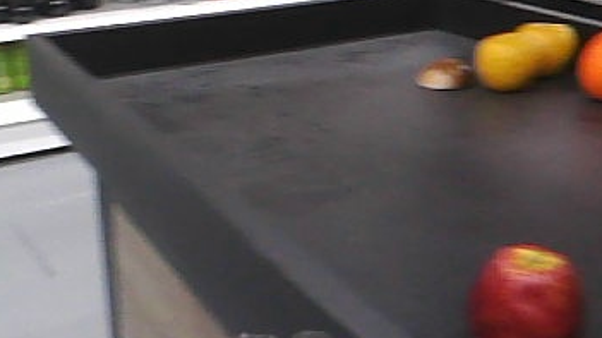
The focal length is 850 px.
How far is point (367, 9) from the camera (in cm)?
143.2
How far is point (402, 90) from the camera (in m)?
1.164
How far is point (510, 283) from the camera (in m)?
0.532
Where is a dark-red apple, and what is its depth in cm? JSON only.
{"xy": [525, 307], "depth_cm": 52.5}
